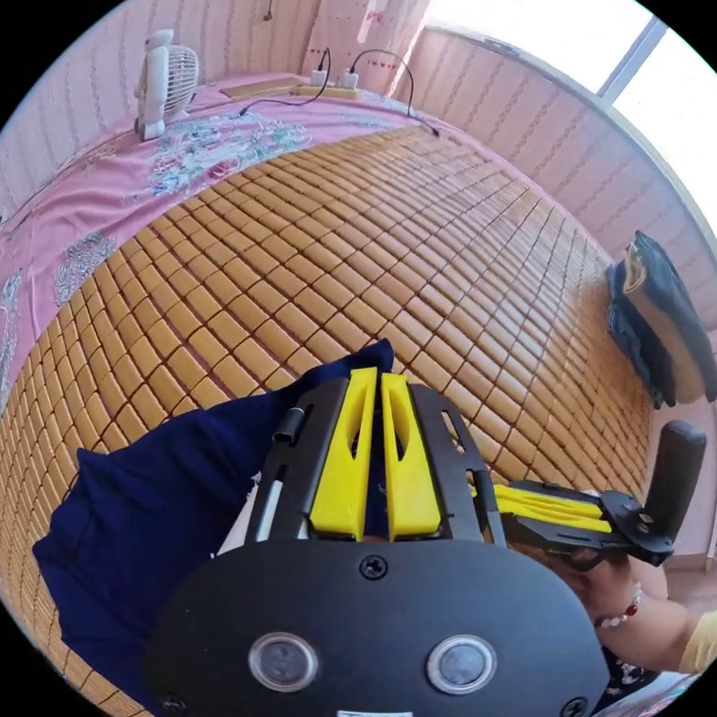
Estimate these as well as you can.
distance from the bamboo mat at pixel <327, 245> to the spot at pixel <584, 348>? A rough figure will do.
roughly 38 cm

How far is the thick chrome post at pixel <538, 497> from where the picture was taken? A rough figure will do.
not in the image

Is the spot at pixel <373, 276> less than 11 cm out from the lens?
no

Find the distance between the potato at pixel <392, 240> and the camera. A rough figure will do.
not in view

